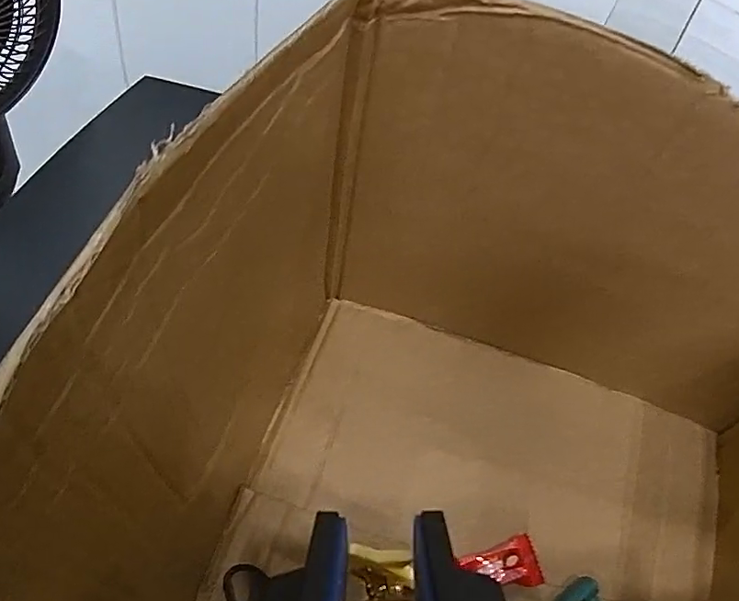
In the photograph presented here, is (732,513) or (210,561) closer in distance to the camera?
(210,561)

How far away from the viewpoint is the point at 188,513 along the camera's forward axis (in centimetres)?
20.8

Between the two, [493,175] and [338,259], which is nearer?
[493,175]

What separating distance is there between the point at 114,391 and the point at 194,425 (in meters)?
0.069

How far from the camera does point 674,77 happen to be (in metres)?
0.178

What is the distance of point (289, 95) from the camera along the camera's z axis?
6.97 inches

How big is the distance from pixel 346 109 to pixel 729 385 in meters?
0.265

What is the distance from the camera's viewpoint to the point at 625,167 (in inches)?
8.51

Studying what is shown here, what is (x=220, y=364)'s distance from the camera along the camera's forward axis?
20.4cm

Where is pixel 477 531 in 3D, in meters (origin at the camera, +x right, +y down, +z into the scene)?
(0.057, 0.119, 0.273)

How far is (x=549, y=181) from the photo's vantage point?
0.772 ft

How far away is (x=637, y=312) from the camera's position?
275mm

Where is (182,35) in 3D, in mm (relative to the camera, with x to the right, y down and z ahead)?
(-457, -671, 1247)

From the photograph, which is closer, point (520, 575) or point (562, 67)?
point (562, 67)

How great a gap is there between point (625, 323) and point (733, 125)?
0.133 metres

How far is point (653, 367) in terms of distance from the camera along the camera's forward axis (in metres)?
0.304

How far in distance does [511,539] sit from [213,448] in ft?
0.511
